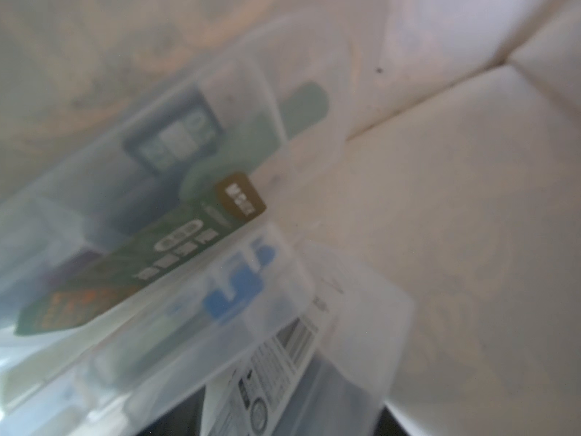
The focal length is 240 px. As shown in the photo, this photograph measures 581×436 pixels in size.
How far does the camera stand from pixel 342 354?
0.066m

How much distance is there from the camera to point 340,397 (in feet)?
0.238

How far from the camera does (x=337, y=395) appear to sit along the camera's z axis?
0.258 ft

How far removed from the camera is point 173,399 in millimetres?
76

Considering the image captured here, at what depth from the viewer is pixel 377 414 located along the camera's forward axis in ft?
0.215

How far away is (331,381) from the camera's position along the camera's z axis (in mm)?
83
